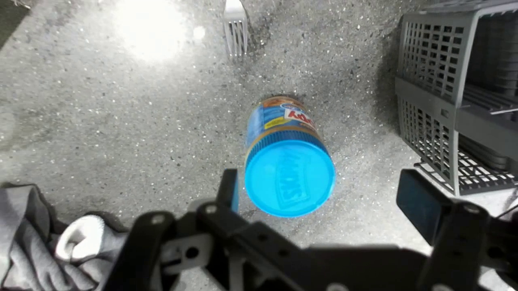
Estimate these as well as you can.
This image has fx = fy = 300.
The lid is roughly 69 mm across.
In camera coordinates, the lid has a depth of 227 mm.
